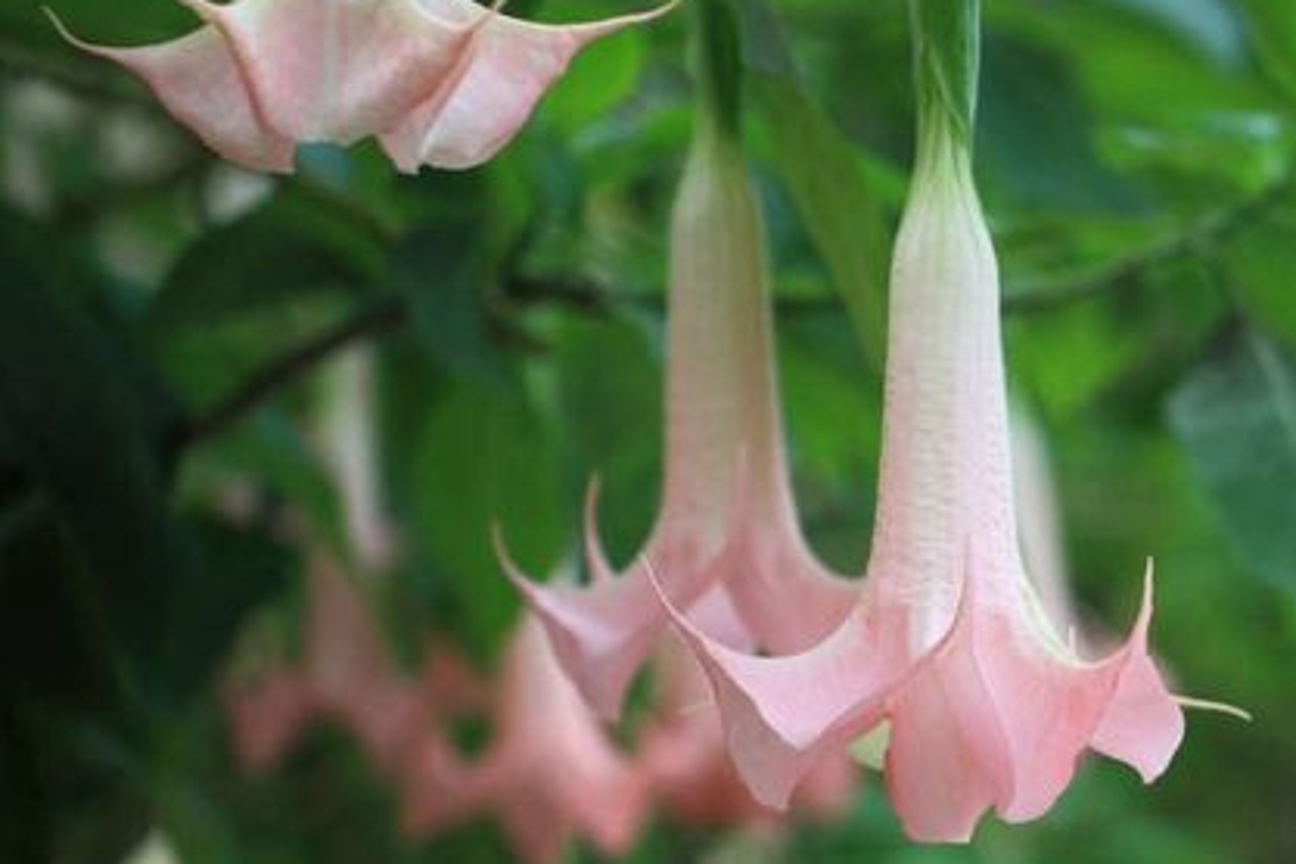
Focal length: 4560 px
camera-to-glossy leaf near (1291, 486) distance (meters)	1.6
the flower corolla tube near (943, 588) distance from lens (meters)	1.2
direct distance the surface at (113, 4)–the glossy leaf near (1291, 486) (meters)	0.4
